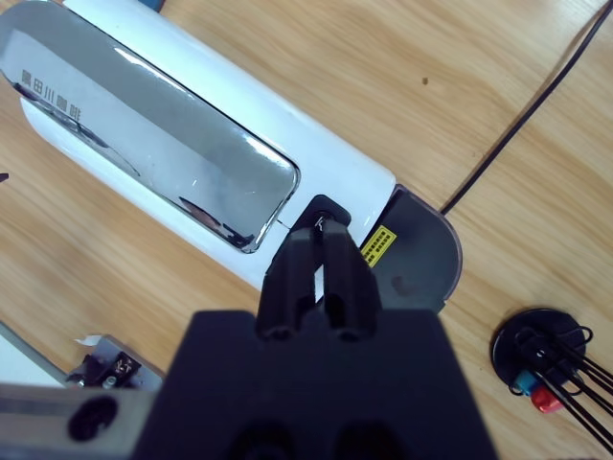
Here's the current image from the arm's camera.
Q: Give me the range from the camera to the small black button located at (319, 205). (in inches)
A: 5.2 inches or so.
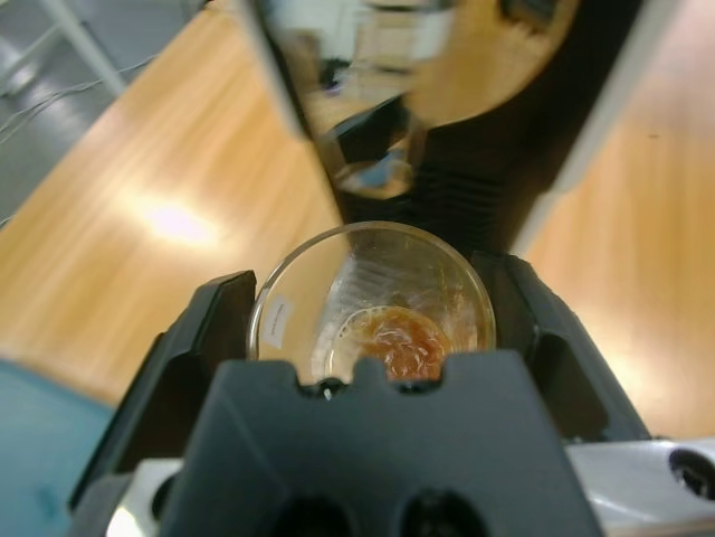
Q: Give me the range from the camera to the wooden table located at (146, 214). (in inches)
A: 10.9 inches or so.
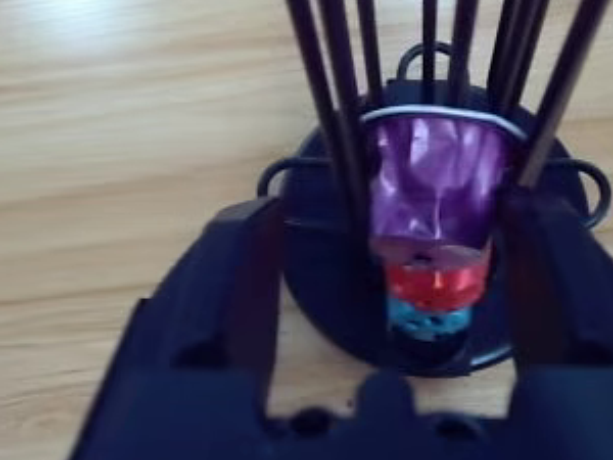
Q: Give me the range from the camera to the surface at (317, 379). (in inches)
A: 8.0 inches or so.
